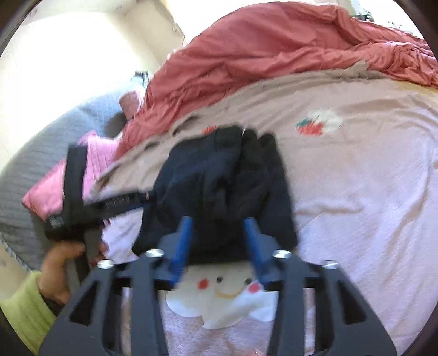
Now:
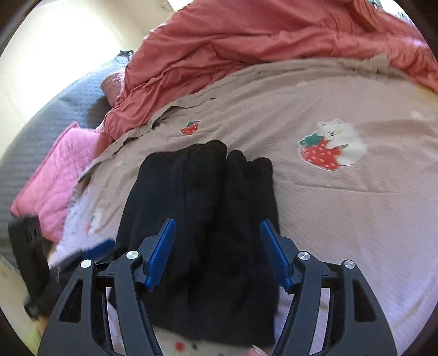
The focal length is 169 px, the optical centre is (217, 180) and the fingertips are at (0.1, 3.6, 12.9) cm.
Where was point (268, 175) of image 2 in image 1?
[274, 144]
